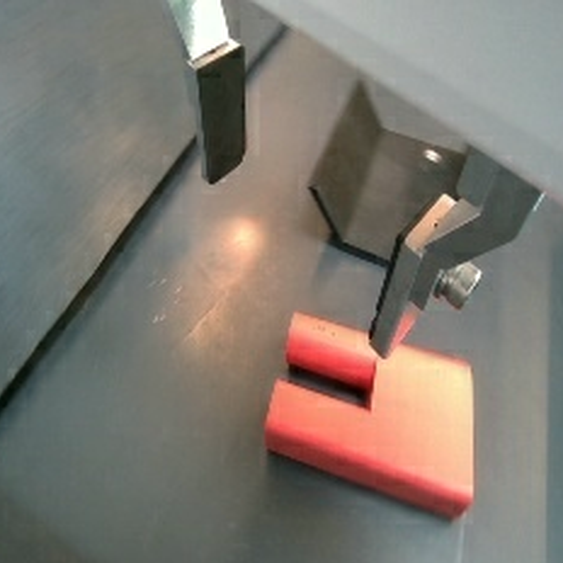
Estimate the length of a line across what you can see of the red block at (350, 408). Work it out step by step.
True span ≈ 9.9 cm
Edge pixels: (276, 387), (472, 443)
Apparent span = √((472 - 276)² + (443 - 387)²) = 204 px
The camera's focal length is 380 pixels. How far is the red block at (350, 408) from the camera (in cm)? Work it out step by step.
Depth = focal length × true span / apparent span = 380 × 9.9 / 204 = 18.4 cm
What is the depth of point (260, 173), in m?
0.322
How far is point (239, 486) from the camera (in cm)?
19.9
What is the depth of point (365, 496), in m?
0.197
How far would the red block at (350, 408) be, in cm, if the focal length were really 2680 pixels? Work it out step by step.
Depth = focal length × true span / apparent span = 2680 × 9.9 / 204 = 130.1 cm
